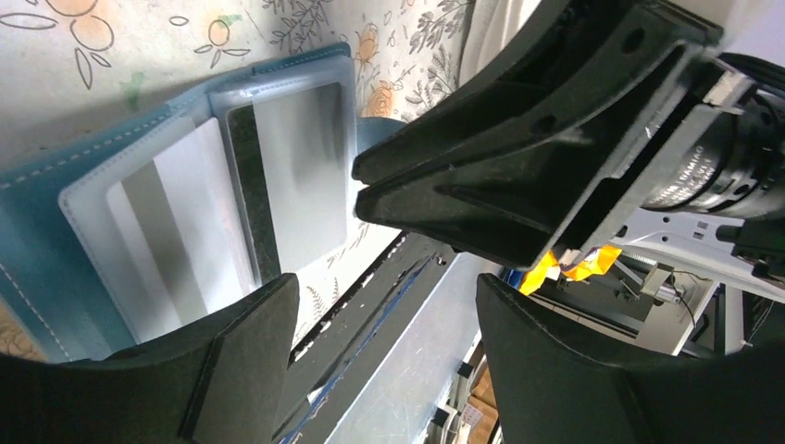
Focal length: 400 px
<question>What lateral offset do the fingertips have to make up to be aligned with the card holder at pixel column 58, row 301? Reply in plain English.</question>
<answer>Approximately 3.3 inches to the left.</answer>
